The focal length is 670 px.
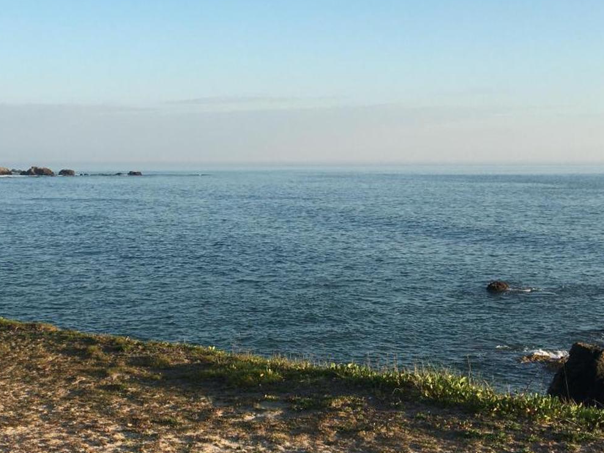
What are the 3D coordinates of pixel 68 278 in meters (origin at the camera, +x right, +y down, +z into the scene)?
(-16.09, 3.63, 44.33)

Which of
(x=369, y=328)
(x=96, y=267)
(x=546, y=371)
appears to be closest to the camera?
(x=546, y=371)

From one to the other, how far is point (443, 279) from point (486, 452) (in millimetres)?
36222

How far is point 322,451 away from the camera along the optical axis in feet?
39.5

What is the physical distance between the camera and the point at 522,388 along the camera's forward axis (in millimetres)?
26319

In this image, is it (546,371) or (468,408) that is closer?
(468,408)

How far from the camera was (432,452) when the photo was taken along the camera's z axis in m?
12.3

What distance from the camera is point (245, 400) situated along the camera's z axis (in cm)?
1465

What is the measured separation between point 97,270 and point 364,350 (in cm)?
2465

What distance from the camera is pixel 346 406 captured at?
1441 centimetres

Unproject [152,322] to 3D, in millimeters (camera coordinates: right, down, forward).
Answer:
(-7632, 4864, 33338)

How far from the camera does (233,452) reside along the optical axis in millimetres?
11625

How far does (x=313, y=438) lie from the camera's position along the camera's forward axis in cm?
1264

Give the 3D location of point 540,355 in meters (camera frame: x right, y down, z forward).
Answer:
(9.90, 5.45, 31.06)

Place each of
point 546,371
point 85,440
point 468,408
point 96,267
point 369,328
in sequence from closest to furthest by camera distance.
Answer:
point 85,440 < point 468,408 < point 546,371 < point 369,328 < point 96,267

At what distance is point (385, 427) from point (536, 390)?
14.5 metres

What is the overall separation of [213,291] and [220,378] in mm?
25622

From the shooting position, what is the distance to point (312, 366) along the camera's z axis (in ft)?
56.7

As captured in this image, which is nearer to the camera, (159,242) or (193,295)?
(193,295)

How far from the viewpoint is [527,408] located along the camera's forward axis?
1447cm

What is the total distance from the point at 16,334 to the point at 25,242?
46139mm

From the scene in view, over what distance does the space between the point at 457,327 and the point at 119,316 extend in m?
17.1

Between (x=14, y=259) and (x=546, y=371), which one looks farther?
(x=14, y=259)
